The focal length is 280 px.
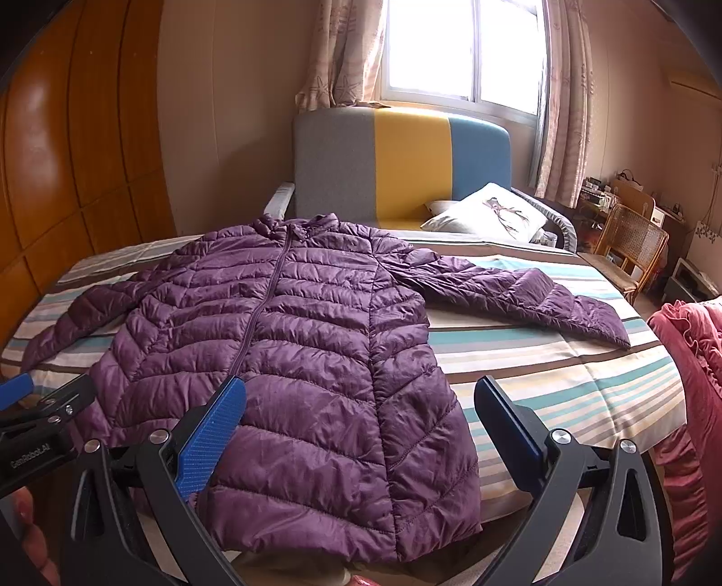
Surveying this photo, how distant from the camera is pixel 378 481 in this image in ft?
0.486

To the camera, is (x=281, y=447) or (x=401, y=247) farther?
(x=401, y=247)

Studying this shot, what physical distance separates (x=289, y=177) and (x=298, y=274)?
125.7 cm

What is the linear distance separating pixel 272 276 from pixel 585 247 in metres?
1.957

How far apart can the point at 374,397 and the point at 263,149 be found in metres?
1.526

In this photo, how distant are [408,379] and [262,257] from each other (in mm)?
310

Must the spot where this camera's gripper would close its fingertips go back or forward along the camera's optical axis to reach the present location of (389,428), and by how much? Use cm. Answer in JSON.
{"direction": "forward", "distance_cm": 5.0}

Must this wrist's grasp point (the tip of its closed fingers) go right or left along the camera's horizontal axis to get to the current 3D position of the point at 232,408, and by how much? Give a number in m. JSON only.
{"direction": "left", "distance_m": 0.054}

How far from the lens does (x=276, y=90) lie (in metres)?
1.116

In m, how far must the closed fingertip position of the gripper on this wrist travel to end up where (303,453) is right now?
0.081

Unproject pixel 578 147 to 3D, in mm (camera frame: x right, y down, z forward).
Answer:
(1278, -896, 1078)

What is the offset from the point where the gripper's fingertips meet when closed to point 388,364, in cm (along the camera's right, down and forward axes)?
(2.1, 1.9, 10.1)

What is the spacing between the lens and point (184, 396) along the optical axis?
0.185m

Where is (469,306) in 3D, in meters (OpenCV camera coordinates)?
(0.155, 0.011, 0.379)

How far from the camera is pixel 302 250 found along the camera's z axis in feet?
1.420

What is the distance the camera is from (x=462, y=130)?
3.670ft

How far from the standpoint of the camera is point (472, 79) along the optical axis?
46.38 inches

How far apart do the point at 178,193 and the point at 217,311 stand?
5.314 ft

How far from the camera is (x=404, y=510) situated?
0.436ft

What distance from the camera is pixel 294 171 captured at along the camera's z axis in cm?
113.1

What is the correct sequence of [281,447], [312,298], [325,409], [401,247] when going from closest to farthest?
[281,447] < [325,409] < [312,298] < [401,247]

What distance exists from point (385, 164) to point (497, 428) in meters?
1.246

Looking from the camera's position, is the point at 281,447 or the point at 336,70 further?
the point at 336,70

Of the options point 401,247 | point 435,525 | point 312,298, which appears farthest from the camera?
point 401,247

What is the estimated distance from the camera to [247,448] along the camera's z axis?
154 millimetres

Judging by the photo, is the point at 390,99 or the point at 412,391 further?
the point at 390,99

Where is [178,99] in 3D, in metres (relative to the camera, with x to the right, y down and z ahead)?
(-1.066, -1.155, 1.029)
